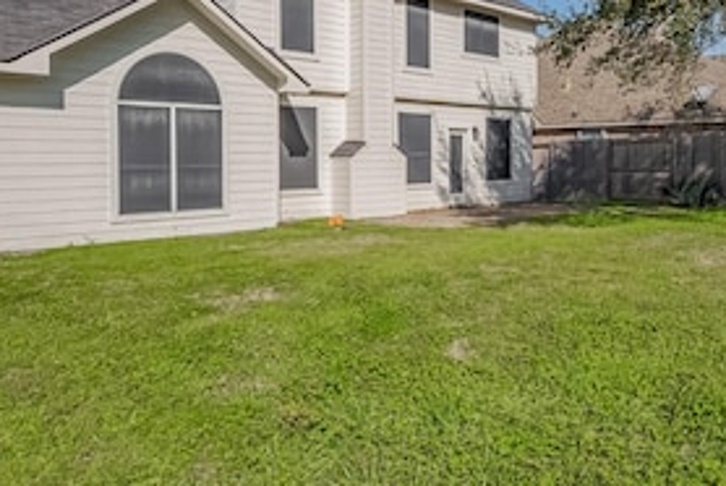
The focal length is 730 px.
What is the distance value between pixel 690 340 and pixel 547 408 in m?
1.54

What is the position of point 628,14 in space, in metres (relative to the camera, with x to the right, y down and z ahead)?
(3.62, -3.11, 9.24)

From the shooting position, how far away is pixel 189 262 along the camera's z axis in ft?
29.5

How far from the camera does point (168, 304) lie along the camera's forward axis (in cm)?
675

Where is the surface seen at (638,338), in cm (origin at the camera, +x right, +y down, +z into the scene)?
(195, 66, 499)

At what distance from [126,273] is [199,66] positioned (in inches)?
166

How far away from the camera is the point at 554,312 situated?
582 centimetres

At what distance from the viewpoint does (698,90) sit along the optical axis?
2171 centimetres

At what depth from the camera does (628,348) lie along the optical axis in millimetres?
4800

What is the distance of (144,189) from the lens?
1125 cm

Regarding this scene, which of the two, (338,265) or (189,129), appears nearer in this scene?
(338,265)

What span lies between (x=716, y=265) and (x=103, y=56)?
8583 mm

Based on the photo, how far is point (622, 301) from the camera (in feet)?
19.9

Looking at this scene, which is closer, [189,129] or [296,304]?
[296,304]

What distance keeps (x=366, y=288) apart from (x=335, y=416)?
2.92 metres

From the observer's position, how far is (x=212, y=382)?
4.71 metres

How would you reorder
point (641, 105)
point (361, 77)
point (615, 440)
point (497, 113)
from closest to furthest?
point (615, 440) → point (361, 77) → point (497, 113) → point (641, 105)

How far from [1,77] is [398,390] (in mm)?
8029

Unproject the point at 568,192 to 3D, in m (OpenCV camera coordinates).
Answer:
(5.62, -1.41, 19.14)

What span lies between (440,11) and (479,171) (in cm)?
387

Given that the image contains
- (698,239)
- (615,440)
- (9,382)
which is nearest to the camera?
(615,440)

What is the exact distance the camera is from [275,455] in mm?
3733

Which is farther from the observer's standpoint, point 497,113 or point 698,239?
point 497,113
